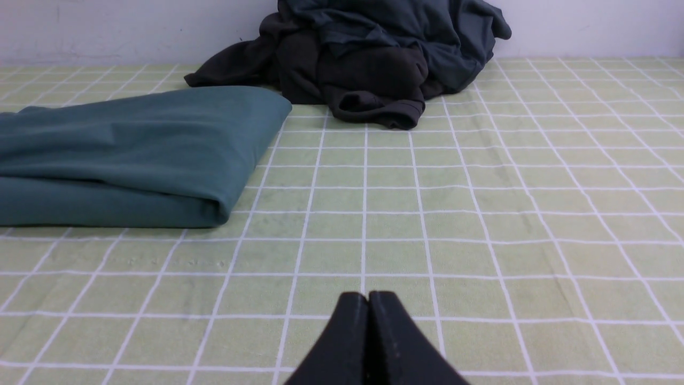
Question: Which one is closer to the lens, point x=654, y=338 or point x=171, y=28, in this image?
Answer: point x=654, y=338

Question: Please compare point x=530, y=174 and point x=531, y=235 and say which is nearer to the camera.
Answer: point x=531, y=235

Question: What's the as-the-crow-flies distance from point x=171, y=28 to point x=530, y=174?
Answer: 55.9 centimeters

Question: what depth is point x=551, y=37 at
Answer: 71.6 centimeters

Question: how far away is point x=204, y=246 from the camera in this shot
Answer: 37.1 centimeters

Question: What distance separates point x=474, y=208 from the camera?
Answer: 40.7 centimeters

